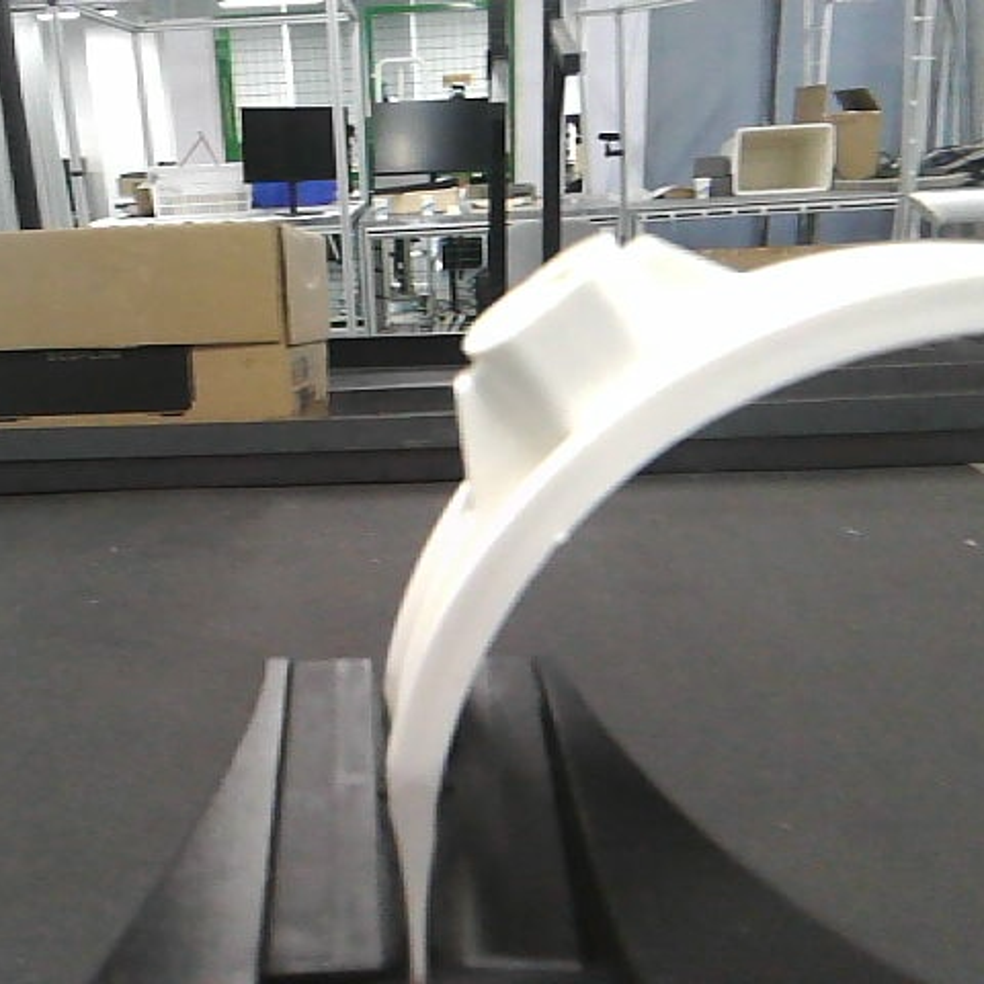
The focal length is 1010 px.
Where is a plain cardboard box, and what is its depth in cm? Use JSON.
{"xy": [216, 306], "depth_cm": 108.5}
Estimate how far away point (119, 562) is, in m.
0.94
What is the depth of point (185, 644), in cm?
78.3
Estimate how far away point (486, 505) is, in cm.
8.8
